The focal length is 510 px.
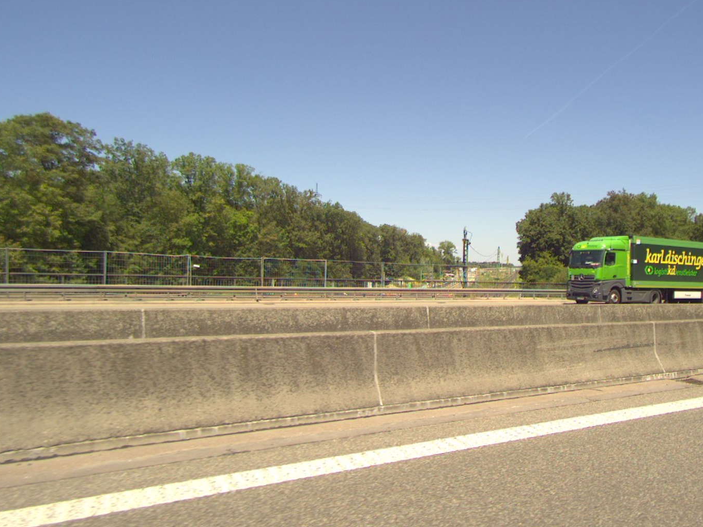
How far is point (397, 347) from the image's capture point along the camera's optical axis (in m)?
5.75

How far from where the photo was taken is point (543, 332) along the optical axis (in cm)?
675

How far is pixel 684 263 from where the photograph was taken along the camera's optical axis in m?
30.8

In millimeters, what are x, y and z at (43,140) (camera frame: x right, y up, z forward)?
(-36529, 14098, 63819)

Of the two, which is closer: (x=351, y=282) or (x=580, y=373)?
(x=580, y=373)

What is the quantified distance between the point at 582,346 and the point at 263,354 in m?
4.66

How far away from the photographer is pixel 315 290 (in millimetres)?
27652

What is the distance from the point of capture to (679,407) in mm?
5629

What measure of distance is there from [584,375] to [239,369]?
4.74m

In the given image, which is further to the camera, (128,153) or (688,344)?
(128,153)

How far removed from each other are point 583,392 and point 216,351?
14.8 feet

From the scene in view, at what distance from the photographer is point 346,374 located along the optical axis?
18.0ft

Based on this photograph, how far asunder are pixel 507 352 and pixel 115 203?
8452 centimetres

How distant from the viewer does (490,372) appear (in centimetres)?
619

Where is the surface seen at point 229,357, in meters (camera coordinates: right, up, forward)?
(-1.16, -0.87, 4.95)

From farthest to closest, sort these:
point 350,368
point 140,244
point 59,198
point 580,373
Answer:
point 140,244 → point 59,198 → point 580,373 → point 350,368

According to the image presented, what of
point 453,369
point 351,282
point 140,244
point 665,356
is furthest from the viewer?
point 140,244

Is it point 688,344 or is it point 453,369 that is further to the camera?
point 688,344

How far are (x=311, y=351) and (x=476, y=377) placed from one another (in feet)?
7.19

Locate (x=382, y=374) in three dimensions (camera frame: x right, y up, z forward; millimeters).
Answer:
(352, -1189, 5629)

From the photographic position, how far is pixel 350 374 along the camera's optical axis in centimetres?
550

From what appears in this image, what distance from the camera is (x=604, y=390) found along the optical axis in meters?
6.42

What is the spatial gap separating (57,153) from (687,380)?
227 ft
